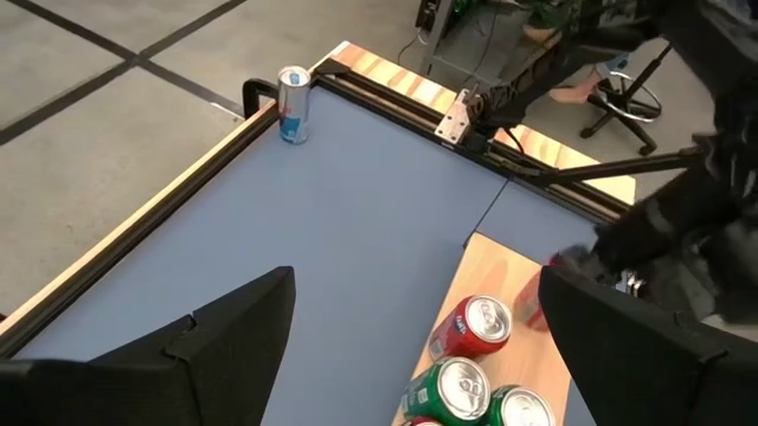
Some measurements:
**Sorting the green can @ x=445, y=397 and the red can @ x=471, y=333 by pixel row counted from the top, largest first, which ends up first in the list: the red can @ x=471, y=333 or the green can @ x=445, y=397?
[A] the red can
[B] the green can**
[B]

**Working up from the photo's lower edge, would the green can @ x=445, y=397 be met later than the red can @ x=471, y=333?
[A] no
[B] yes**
[A]

